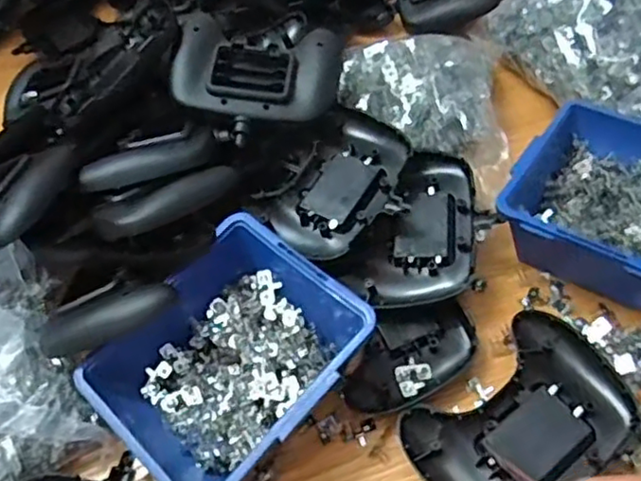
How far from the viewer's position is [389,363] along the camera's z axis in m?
0.397

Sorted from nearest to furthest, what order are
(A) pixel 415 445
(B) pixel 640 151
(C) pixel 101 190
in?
(A) pixel 415 445 < (C) pixel 101 190 < (B) pixel 640 151

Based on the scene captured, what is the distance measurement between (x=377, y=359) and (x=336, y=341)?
0.030m

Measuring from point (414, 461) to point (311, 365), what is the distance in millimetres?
80

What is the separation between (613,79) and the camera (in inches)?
18.32

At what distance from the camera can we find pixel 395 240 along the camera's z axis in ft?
1.393

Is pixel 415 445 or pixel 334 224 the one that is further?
pixel 334 224

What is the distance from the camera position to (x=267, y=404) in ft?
1.233

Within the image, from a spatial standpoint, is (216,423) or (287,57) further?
(287,57)

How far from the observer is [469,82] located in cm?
47.9

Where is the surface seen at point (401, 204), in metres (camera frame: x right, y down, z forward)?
(0.053, -0.023, 0.414)

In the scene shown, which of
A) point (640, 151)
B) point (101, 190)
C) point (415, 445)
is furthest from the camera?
point (640, 151)

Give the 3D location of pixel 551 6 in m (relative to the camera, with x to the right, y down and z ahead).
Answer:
(0.177, -0.179, 0.486)

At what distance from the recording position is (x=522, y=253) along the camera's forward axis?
1.437 feet

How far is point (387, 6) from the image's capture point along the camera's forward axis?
603 millimetres

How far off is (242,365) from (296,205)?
0.378ft

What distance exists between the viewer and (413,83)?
1.594 ft

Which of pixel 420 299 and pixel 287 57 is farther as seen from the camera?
pixel 287 57

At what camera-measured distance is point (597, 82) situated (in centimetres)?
46.9

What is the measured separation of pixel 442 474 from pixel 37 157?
0.311m

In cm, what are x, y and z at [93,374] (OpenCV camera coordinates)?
(-13.0, 7.7, 37.2)

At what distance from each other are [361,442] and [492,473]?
0.075m

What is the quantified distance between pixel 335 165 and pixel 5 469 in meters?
0.273
